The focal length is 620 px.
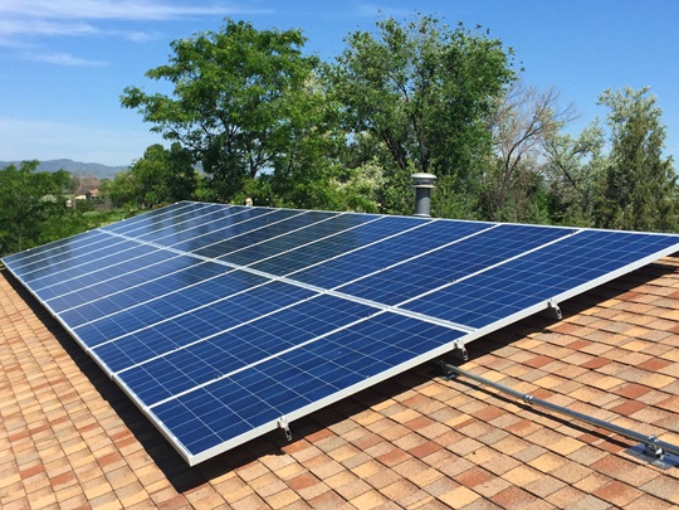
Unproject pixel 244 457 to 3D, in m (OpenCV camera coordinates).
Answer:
(-0.93, 1.98, 6.08)

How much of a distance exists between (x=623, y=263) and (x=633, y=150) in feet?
166

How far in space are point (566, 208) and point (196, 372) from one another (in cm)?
6152

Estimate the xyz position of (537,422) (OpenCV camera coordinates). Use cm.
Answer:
(181, 153, 563)

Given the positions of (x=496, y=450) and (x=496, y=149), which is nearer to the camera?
(x=496, y=450)

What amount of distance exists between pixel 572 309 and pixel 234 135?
3328cm

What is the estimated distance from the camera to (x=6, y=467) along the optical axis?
23.2 ft

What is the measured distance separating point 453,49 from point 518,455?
48252 millimetres

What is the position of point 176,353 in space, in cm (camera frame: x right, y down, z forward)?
(-197, 119, 756)

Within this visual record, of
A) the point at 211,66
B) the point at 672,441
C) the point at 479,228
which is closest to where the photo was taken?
the point at 672,441

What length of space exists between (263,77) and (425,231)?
1165 inches

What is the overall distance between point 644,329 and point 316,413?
3821 millimetres

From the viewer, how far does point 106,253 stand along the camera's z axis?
15.9 meters

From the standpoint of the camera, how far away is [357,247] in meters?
10.7

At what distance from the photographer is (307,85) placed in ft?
164

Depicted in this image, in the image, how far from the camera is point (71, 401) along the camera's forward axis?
859 centimetres

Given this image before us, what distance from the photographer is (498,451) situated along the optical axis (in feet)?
17.4

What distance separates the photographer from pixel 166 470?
6.18 meters

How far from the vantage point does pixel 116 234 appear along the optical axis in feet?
61.9

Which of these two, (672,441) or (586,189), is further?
(586,189)

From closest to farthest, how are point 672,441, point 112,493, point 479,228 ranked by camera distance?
point 672,441, point 112,493, point 479,228

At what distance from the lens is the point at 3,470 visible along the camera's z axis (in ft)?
23.1
